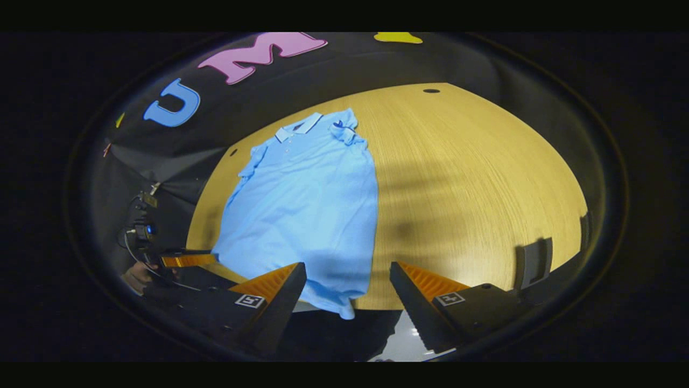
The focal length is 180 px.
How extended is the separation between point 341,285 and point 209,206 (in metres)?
0.64

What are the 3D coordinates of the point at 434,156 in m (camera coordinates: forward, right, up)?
(0.287, 0.168, 0.090)

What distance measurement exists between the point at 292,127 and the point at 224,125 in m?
0.42

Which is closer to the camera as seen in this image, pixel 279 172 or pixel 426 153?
pixel 426 153

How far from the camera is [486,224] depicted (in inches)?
7.33

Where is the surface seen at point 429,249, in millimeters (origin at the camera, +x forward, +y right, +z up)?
(204, 115, -79)

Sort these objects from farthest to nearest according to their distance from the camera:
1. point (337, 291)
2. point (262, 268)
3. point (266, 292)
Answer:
point (262, 268)
point (337, 291)
point (266, 292)

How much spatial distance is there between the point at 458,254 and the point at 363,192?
190 mm

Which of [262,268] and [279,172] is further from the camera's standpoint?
[279,172]

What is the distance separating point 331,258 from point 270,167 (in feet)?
1.14

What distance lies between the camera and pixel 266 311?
0.06 meters

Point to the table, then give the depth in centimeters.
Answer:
(473, 178), 23.3 centimeters

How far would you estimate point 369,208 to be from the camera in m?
0.27

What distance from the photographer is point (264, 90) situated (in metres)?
0.52

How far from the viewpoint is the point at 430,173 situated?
0.887 feet

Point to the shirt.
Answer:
(307, 210)

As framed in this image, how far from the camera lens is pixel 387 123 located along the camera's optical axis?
15.51 inches

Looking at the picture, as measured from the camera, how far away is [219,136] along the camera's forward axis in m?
0.63

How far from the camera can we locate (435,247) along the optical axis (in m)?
0.20
